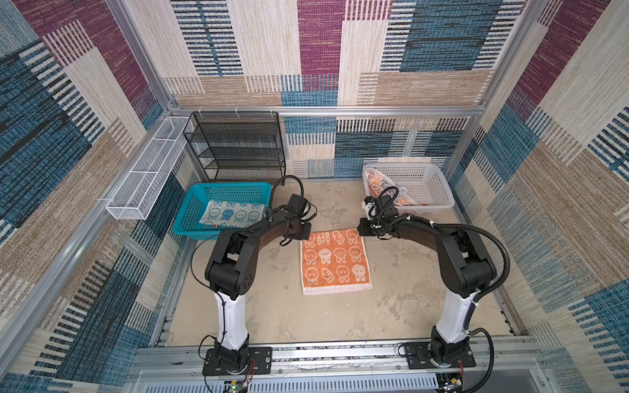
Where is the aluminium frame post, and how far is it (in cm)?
(451, 170), 120.3 cm
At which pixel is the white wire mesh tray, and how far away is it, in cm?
(158, 157), 83.0 cm
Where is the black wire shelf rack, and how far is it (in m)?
(230, 146), 1.115 m
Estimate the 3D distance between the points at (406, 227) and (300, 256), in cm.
43.0
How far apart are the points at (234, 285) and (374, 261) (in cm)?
58.2
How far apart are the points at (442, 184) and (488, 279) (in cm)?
62.8
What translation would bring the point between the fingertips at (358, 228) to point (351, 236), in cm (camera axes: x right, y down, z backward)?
-2.9, 3.0, 0.0
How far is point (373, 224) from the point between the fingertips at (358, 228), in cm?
13.7
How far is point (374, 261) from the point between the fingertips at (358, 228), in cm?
14.2
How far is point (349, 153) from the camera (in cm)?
115.8
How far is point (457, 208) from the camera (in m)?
1.174
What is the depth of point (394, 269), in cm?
93.7
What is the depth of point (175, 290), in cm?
94.5
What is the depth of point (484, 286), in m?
0.536
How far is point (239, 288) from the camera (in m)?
0.524
